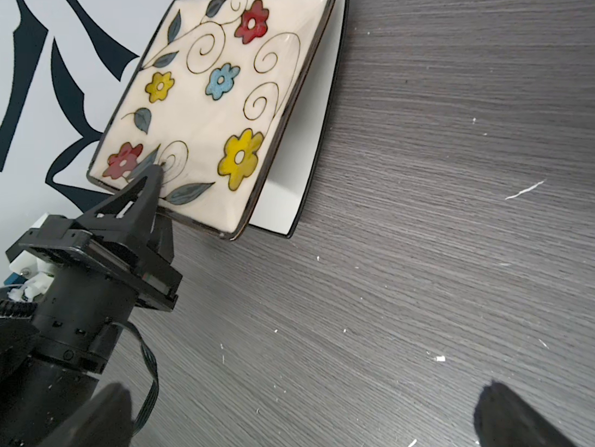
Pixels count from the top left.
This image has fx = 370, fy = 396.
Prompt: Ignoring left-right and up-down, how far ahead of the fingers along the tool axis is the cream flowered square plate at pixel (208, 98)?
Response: about 27.1 centimetres

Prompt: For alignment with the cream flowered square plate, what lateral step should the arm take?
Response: left: 8.5 centimetres

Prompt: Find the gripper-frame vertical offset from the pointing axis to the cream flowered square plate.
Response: up: 0.9 centimetres

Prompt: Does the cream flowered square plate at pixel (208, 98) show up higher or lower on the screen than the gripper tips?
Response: higher

